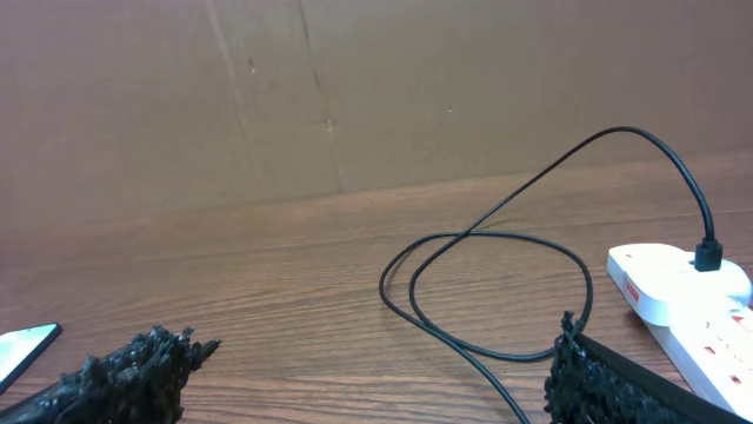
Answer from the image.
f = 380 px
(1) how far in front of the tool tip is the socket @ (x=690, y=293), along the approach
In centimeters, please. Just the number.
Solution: 13.9
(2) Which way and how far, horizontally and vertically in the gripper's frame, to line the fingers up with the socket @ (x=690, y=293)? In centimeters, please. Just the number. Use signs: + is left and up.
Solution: (-21.4, -8.7)
